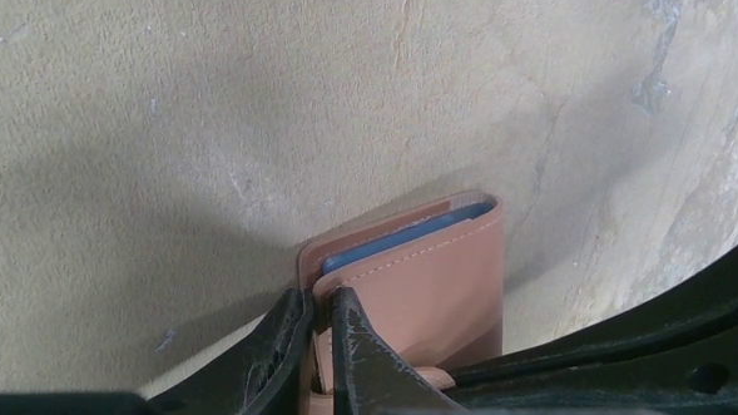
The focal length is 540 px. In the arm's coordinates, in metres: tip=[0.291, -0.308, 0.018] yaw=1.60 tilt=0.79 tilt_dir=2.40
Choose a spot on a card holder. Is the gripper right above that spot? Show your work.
Card holder: at (429, 285)
Spot straight below the gripper: (300, 285)
Offset right in the picture ≈ 0.038 m
Offset up in the picture ≈ -0.005 m
Picture right, in the arm's axes = (cos(yaw), sin(yaw)) = (cos(1.60), sin(1.60)) = (-0.029, 1.000)
Picture up, in the arm's axes = (-sin(yaw), cos(yaw)) = (-1.000, -0.029)
Move = offset right · picture right + offset up · picture up = 0.038 · (-0.029, 1.000) + (-0.005) · (-1.000, -0.029) = (0.004, 0.038) m
Target = tip + move = (0.291, -0.308) + (0.004, 0.038) = (0.295, -0.270) m
Distance to move = √(0.004² + 0.038²) = 0.038 m
Lined up (within 0.02 m)? 0.038 ≥ 0.02, so no
